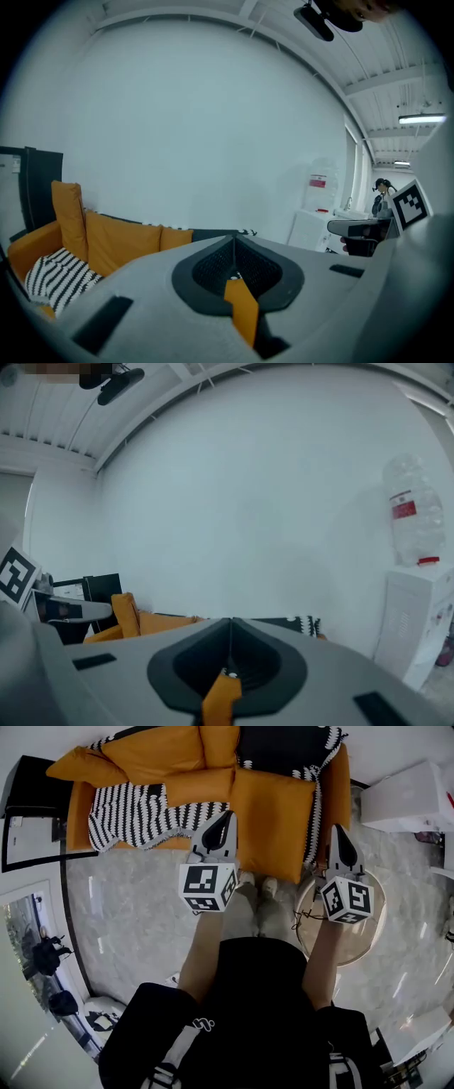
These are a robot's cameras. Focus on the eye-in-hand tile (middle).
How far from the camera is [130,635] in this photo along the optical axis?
2.347ft

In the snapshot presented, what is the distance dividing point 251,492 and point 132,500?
1.114 metres

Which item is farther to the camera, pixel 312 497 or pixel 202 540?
pixel 202 540

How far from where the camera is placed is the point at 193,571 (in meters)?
0.788

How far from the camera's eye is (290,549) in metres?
0.594

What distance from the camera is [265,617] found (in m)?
0.621

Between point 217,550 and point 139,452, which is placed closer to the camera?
point 217,550

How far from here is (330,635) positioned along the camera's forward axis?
0.483 metres

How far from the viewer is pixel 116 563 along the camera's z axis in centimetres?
117.5

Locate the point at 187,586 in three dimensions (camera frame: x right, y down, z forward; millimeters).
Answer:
(-257, 274, 804)

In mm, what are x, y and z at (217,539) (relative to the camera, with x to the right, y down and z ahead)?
(-51, -29, 734)

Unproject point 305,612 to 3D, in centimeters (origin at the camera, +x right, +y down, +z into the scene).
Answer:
(40.0, 33.5, 54.8)

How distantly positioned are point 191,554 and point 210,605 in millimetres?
337

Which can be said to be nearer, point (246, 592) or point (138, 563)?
point (246, 592)

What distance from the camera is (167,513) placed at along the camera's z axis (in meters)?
0.888

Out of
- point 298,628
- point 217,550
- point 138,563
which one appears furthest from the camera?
point 138,563

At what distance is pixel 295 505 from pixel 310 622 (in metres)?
0.585

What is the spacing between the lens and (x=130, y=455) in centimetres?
118.8

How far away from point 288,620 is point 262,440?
3.314ft

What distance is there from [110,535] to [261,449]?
1719mm

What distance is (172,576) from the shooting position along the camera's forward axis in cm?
85.5

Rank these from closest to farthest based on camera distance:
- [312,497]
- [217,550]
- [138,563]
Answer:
[312,497]
[217,550]
[138,563]

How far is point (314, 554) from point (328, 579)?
14.8 centimetres
